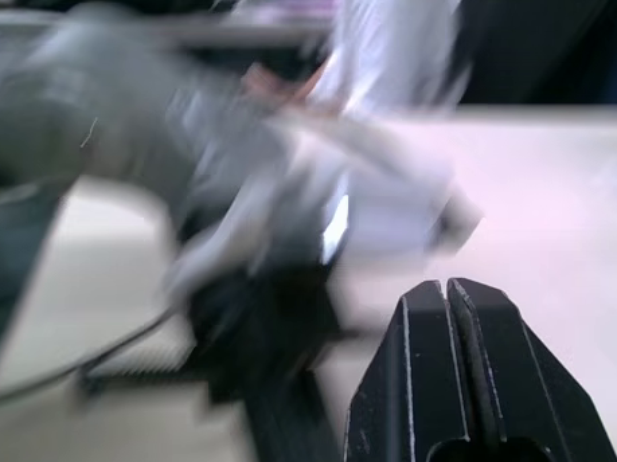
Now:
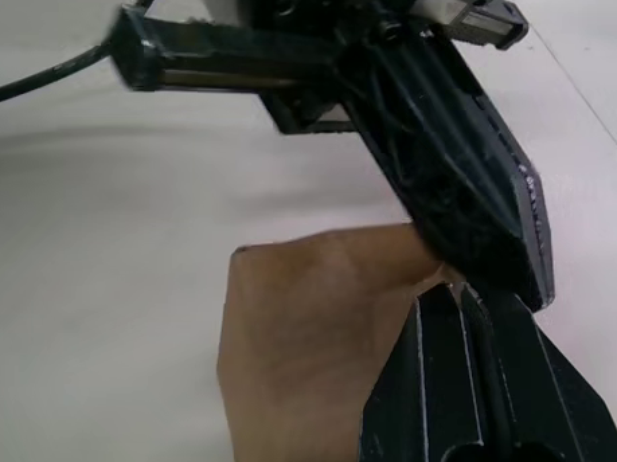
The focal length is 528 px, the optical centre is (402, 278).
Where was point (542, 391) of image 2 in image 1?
on the gripper
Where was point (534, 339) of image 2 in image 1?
on the gripper
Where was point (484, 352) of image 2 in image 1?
on the gripper
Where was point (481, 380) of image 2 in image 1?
on the gripper
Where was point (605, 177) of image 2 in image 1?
out of view
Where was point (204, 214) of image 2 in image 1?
out of view
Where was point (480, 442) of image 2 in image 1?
on the gripper
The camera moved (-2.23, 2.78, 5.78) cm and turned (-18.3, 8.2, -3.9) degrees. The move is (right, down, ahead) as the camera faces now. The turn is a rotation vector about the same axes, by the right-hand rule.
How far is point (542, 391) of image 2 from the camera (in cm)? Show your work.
In image 1: it moves with the camera, so can't triangulate
Depth by eye ≈ 6.8 cm
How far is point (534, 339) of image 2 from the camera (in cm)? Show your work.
In image 1: it moves with the camera, so can't triangulate
Depth by eye ≈ 7.7 cm
